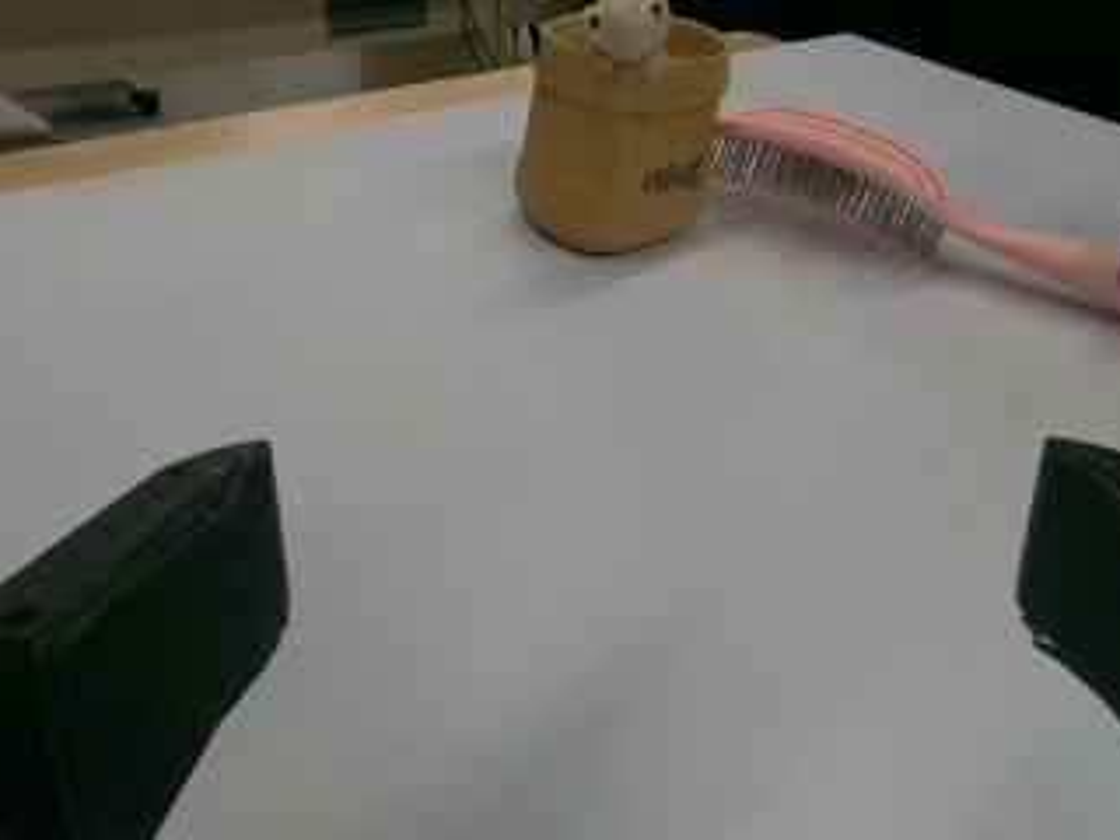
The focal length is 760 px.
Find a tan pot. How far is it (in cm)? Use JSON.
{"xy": [617, 131], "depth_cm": 28.5}
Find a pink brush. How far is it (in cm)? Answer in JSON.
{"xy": [799, 152], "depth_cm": 34.0}
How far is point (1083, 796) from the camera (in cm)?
16.4
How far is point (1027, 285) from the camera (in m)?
0.337
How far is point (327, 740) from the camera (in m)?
0.158
